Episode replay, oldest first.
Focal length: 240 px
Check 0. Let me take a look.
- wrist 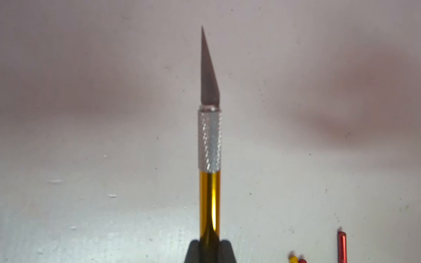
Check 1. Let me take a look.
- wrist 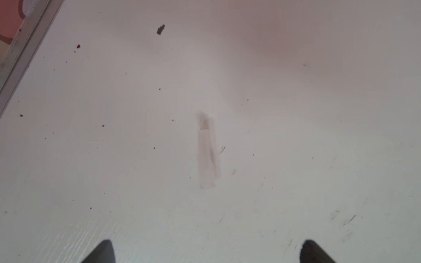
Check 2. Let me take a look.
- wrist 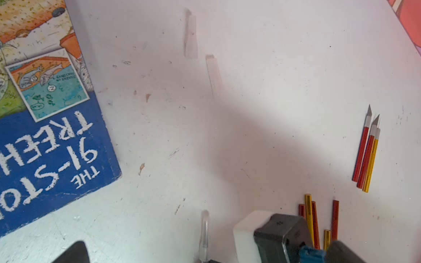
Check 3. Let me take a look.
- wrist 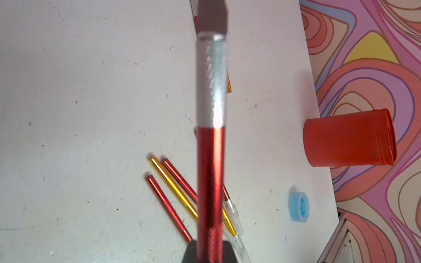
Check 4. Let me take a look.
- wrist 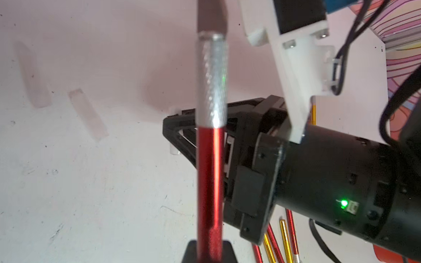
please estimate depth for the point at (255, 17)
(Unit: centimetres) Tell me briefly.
Looks like 13.7 cm.
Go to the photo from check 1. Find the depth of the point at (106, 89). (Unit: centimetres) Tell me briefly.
About 19.2 cm.
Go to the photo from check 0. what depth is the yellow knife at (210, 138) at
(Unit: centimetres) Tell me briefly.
I'd say 8.7 cm.
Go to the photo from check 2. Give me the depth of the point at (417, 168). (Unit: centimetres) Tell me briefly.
Roughly 56.9 cm from the viewpoint.
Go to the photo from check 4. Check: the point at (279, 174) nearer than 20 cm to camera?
Yes.
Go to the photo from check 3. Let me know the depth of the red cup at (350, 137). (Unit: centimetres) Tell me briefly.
48.3 cm.
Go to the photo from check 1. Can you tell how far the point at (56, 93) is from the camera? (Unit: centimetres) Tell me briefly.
Approximately 19.4 cm.
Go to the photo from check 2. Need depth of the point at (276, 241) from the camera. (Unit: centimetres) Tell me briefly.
The point at (276, 241) sits about 16.4 cm away.
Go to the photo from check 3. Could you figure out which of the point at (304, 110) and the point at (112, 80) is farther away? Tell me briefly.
The point at (304, 110) is further away.
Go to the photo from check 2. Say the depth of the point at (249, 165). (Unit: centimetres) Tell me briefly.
It's 29.9 cm away.
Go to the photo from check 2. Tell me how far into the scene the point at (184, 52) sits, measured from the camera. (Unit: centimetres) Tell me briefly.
The depth is 24.9 cm.
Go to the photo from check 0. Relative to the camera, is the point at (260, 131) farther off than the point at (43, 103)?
Yes.
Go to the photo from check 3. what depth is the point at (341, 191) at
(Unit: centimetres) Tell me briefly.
69.4 cm, roughly.
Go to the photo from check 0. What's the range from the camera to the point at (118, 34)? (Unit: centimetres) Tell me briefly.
Around 13.0 cm.
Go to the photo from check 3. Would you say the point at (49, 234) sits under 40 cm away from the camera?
Yes.
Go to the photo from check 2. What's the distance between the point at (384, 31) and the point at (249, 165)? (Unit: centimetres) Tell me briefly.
Looks like 41.6 cm.
